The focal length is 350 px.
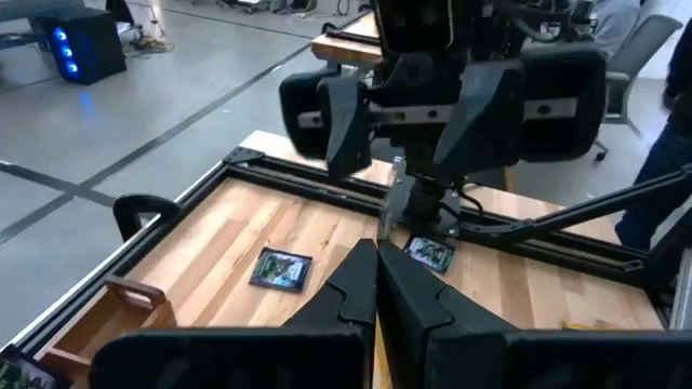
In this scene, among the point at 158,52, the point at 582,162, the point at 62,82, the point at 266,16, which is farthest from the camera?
the point at 266,16

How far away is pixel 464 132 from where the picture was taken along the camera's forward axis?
161 millimetres

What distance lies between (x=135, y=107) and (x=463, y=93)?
2956mm

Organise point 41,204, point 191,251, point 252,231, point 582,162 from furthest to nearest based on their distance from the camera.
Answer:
point 582,162 > point 41,204 > point 252,231 > point 191,251

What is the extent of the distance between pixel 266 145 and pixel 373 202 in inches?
10.73

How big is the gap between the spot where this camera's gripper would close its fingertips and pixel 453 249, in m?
0.48

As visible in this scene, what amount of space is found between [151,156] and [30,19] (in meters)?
1.70

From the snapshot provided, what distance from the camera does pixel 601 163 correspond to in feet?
8.51

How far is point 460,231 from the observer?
1.891 feet

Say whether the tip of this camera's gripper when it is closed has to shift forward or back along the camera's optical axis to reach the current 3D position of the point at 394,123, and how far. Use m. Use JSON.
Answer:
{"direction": "forward", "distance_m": 0.119}

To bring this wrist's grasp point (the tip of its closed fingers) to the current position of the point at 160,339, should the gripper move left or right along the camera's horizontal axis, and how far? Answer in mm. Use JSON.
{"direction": "left", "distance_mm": 28}

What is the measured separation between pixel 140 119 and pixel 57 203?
3.046 ft

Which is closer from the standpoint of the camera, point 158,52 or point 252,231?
point 252,231

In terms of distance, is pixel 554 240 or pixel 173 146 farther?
pixel 173 146

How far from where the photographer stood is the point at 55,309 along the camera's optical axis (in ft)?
1.30

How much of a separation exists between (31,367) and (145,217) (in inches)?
10.37

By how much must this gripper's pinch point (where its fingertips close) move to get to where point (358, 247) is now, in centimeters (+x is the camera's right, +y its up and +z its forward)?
(-0.7, 0.5, -1.2)

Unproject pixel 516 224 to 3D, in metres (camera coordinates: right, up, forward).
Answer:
(0.268, -0.043, 0.557)

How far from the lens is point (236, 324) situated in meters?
0.42

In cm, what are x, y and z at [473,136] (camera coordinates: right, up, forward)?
(6.0, 3.0, 17.0)

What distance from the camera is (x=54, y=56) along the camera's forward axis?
8.898ft

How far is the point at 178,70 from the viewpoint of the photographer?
124.90 inches

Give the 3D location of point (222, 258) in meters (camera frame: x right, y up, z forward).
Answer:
(-0.181, -0.088, 0.501)

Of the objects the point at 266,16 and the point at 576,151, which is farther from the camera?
the point at 266,16

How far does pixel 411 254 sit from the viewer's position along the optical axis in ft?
1.77

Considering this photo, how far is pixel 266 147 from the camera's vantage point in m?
0.73

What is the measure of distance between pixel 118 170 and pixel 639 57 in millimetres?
3278
